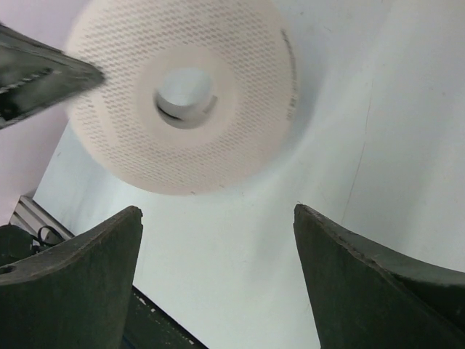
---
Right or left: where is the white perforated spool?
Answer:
left
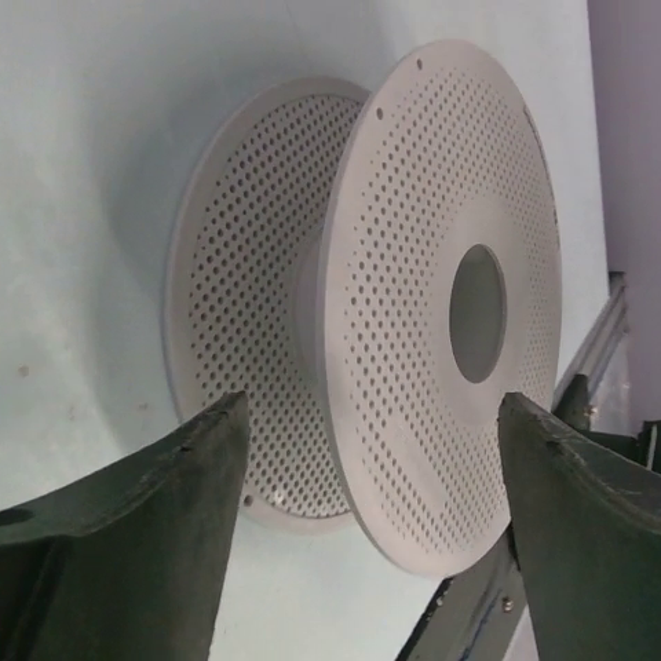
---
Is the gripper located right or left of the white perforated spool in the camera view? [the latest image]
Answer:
left
